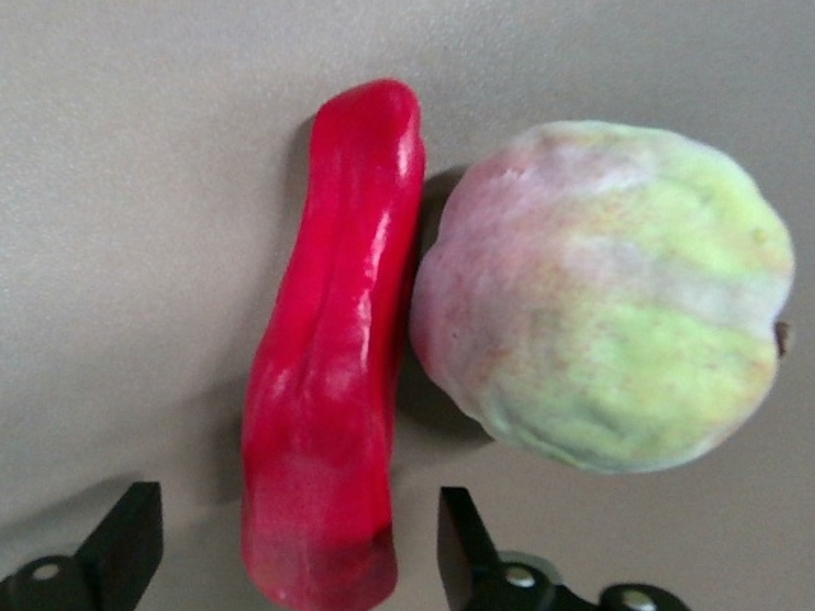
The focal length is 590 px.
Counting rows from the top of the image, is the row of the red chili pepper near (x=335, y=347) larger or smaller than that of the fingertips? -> smaller
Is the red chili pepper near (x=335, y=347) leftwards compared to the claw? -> no
